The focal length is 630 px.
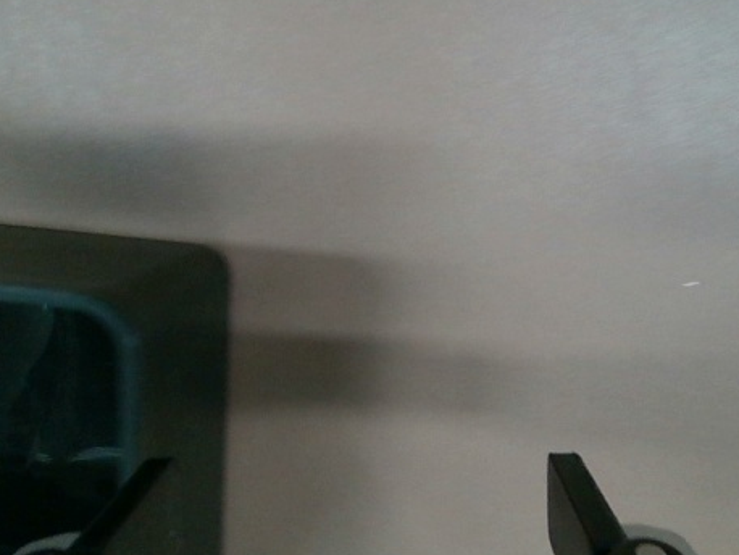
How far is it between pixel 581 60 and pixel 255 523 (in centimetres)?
22.3

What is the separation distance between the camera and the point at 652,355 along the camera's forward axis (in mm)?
233

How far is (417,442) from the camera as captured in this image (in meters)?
0.252

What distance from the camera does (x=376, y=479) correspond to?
10.14 inches

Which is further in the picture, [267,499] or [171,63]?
[267,499]

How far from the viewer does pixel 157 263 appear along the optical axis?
7.76 inches

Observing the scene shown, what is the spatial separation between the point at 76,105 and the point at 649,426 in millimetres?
250

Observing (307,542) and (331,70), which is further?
(307,542)

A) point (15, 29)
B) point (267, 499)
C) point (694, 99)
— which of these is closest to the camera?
point (694, 99)

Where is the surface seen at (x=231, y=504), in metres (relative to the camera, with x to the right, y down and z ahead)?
(-0.057, 0.093, 0.267)

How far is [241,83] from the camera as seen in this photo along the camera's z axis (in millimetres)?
226

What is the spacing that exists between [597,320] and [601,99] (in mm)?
82

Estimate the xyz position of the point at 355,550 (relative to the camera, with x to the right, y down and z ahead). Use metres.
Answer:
(-0.005, 0.113, 0.267)

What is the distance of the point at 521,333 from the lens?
0.775 feet

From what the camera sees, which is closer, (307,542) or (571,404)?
(571,404)

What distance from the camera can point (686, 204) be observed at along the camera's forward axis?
218 mm

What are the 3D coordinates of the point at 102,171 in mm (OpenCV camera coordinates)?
(-101, -40, 240)

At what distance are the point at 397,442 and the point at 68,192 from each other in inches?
6.32

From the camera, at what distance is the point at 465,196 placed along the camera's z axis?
0.743 ft

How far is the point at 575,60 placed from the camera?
211mm

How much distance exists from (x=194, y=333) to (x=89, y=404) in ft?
0.255

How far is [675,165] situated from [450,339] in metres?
0.104

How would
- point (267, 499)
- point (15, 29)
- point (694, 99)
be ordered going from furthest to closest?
point (267, 499) > point (15, 29) > point (694, 99)
